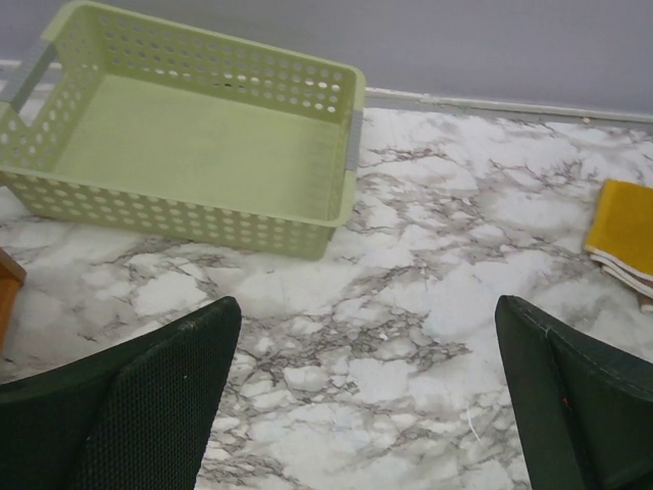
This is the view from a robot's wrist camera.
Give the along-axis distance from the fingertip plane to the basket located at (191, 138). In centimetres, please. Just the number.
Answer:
32.0
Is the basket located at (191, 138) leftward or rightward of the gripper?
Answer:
left
